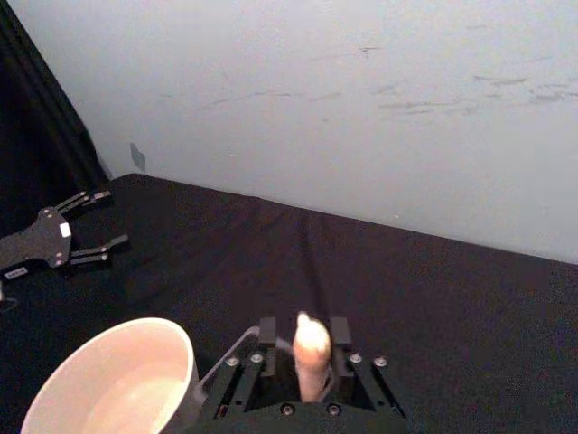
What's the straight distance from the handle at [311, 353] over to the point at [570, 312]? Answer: Best guess: 0.289 m.
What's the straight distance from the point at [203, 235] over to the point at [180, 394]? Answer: Best guess: 0.324 m.
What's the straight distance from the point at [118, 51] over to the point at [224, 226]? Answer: Best guess: 0.374 m.
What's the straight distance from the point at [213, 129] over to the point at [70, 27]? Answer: Best guess: 0.375 m.
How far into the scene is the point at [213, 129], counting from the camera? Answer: The camera is 0.591 m from the point at [213, 129].
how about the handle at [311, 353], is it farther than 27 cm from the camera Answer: no
